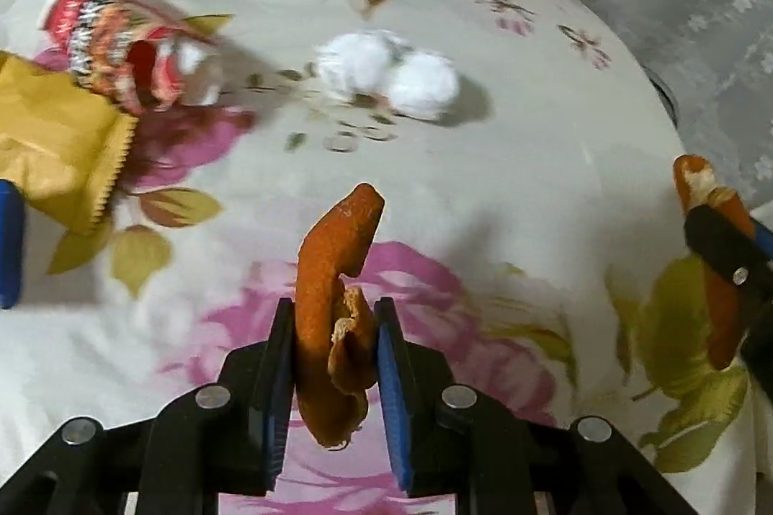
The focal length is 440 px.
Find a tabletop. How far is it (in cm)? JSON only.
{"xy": [526, 130], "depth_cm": 23.3}
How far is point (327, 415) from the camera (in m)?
0.10
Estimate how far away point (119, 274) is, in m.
0.18
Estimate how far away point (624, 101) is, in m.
0.26
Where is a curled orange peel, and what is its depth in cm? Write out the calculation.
Pixel: (334, 297)
Edge pixels: (294, 313), (372, 317)
Apparent size = sqrt((372 - 294)^2 + (317 - 313)^2) = 78 px
Actual size: about 1.8 cm
Depth = focal length * actual size / apparent size = 440 * 1.8 / 78 = 10.2 cm
